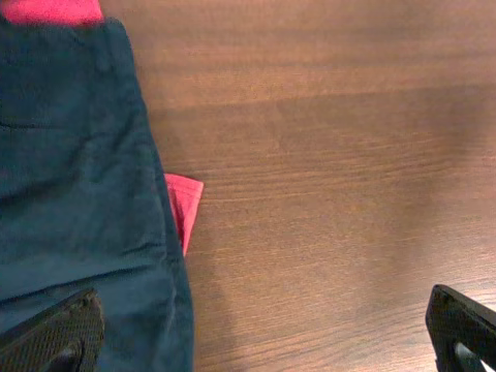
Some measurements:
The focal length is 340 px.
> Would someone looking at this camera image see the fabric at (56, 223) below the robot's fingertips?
No.
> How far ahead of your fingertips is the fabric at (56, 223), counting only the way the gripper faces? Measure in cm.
Approximately 15.3 cm.
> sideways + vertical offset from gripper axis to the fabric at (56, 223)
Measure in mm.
Left 167 mm / down 70 mm.
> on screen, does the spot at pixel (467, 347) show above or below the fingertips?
Below.
